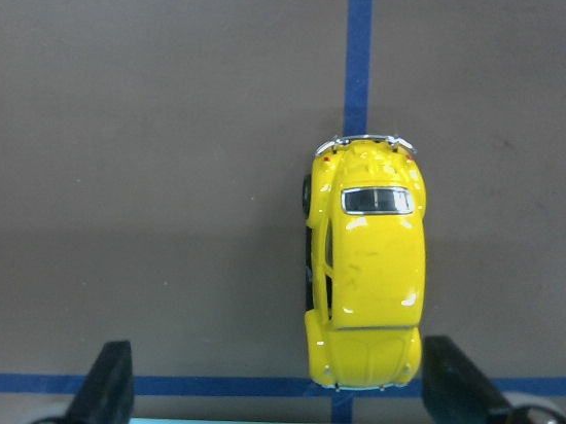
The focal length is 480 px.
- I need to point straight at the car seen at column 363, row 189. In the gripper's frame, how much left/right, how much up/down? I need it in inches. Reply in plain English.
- Aligning the claw with the car seen at column 363, row 189 in the tool frame takes 1.4 inches to the right and 2.0 inches up.
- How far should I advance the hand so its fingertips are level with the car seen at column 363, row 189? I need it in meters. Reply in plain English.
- Ignoring sideways offset, the car seen at column 363, row 189 is ahead of the fingertips along the approach axis by 0.026 meters.
